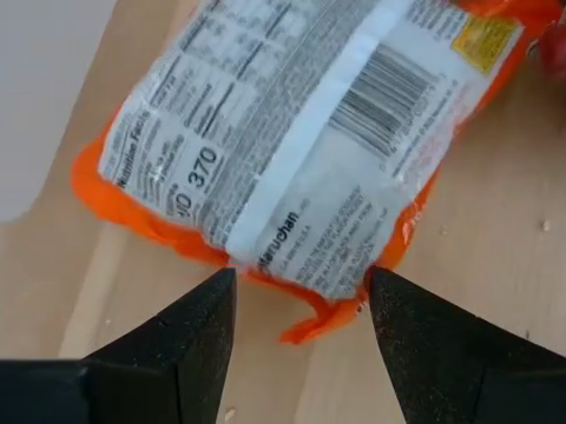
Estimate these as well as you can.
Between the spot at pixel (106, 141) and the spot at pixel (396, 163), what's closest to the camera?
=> The spot at pixel (396, 163).
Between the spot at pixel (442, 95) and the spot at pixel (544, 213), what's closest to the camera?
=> The spot at pixel (442, 95).
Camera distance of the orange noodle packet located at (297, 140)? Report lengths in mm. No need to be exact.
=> About 106 mm.
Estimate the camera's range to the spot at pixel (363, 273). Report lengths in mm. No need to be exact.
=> About 107 mm.
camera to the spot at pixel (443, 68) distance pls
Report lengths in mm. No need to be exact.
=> About 109 mm.
